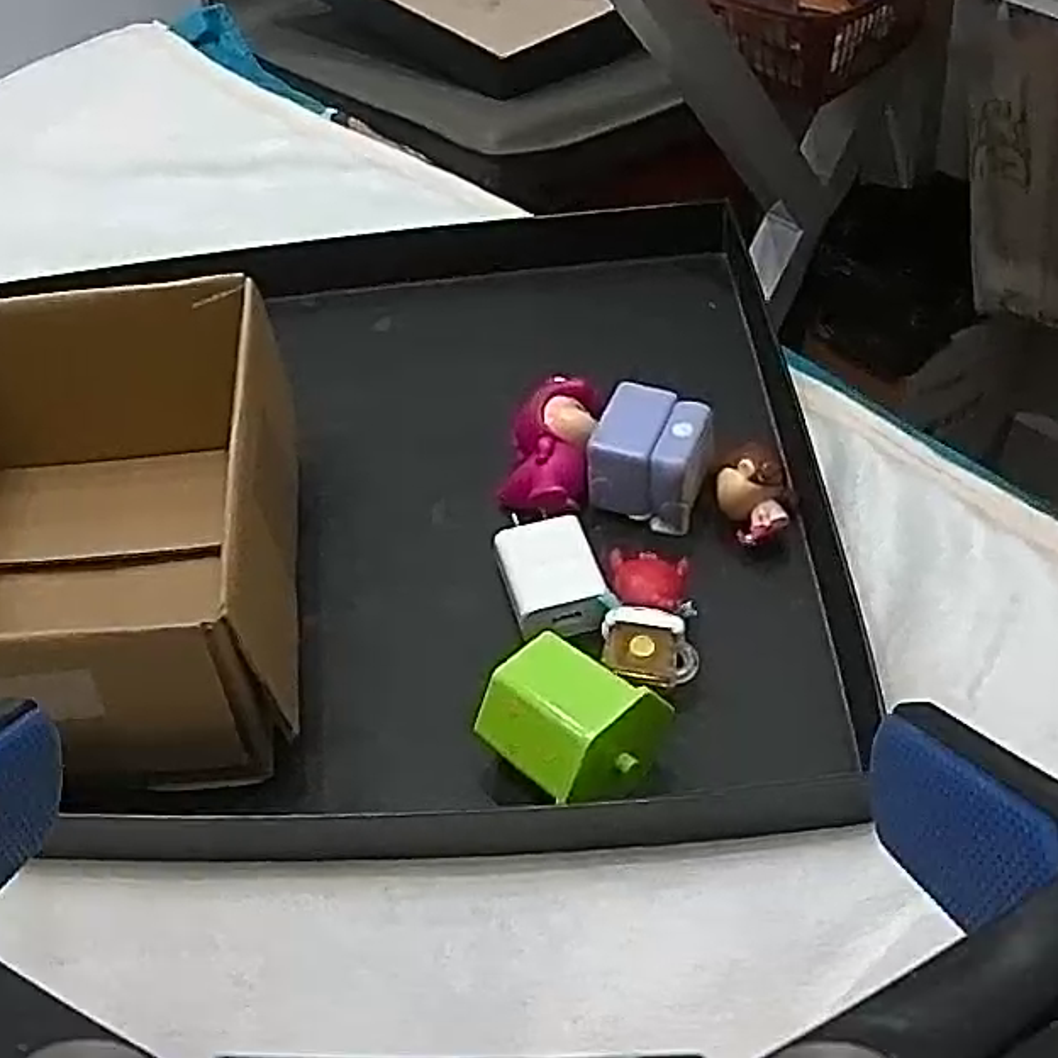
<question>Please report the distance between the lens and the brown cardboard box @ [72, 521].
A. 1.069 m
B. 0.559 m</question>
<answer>B. 0.559 m</answer>
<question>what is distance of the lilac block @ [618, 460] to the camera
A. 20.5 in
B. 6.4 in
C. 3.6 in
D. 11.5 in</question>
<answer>A. 20.5 in</answer>
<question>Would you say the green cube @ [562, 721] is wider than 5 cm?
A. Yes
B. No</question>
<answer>A. Yes</answer>
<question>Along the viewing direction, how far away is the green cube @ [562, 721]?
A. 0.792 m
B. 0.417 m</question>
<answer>B. 0.417 m</answer>
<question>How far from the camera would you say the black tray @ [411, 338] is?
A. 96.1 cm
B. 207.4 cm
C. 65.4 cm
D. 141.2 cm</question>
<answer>C. 65.4 cm</answer>
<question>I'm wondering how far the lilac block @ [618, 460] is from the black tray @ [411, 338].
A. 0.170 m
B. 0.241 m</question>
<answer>A. 0.170 m</answer>
